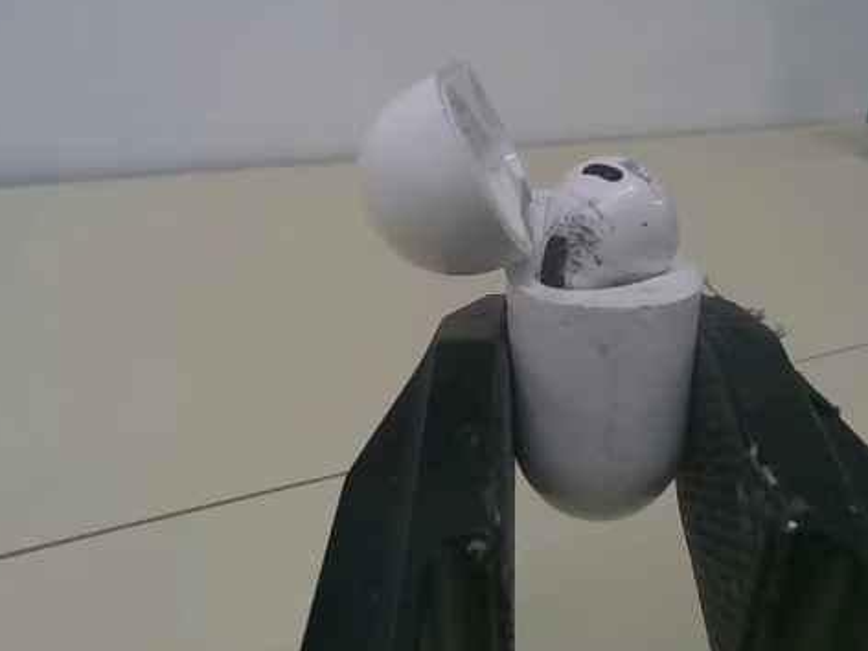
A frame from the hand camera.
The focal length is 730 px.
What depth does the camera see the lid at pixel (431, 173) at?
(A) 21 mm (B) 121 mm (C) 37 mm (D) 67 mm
(D) 67 mm
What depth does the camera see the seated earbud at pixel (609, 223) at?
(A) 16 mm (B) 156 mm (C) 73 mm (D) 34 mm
(C) 73 mm
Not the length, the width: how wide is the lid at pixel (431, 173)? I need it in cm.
1.8 cm
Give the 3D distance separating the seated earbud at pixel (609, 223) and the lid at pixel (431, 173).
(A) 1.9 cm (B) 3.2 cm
(A) 1.9 cm
